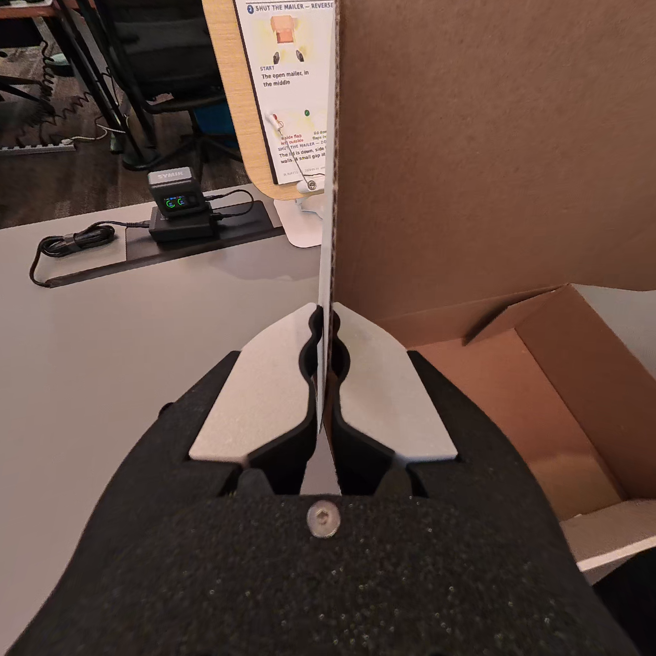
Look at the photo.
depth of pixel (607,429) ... 303mm.
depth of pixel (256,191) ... 581mm.
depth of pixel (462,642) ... 37mm.
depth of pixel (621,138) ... 144mm.
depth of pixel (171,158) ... 1745mm.
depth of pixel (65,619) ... 41mm.
